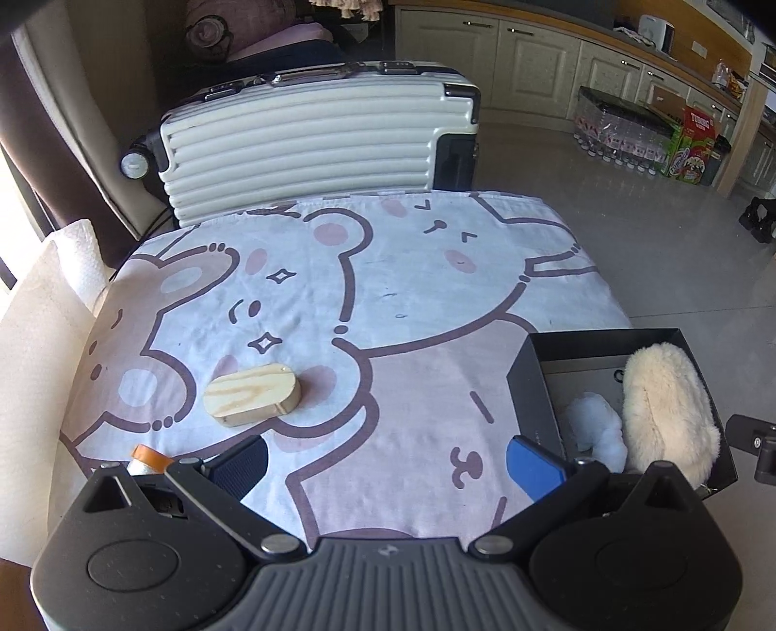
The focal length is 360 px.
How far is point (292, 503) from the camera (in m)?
0.28
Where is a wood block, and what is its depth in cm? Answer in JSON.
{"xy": [251, 394], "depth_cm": 31.3}
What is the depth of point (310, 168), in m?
0.47
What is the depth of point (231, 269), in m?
0.44
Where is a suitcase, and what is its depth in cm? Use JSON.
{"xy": [311, 146], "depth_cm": 44.3}
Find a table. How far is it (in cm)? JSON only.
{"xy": [388, 301], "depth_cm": 40.1}
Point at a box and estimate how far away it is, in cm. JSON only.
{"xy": [529, 389], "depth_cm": 28.9}
